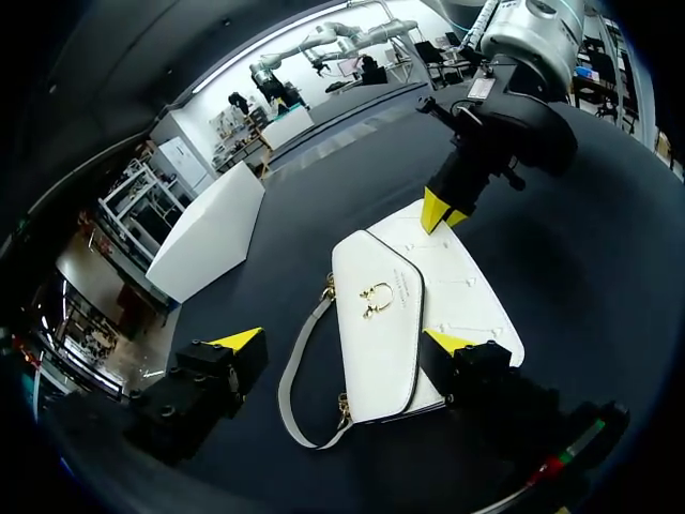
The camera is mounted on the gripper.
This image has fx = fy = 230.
Query: Say the depth of the spot at 397,382. Report lengths in m. A rough figure will do. Digits only.
Result: 0.14
Query: Which is nearest the camera out of the spot at 392,334 and the spot at 325,117?
Result: spot at 392,334
Query: Is the spot at 370,288 further back in the scene than the spot at 193,166?
Result: no
Query: How far into the scene is the spot at 432,311, counting from the camera in m? A rough figure will do. Digits only.
Result: 0.16
Query: Say the depth of the spot at 163,198. Report lengths in m. A rough figure will do. Digits only.
Result: 2.75
Query: Measure the straight-line distance from the spot at 193,166 to the spot at 432,311. Report lengths in m. A rough figure will do. Digits only.
Result: 4.90
Query: Distance between the spot at 325,117 and the spot at 397,382 please
Report lengths in m. A rough figure will do. Digits only.
Result: 1.57
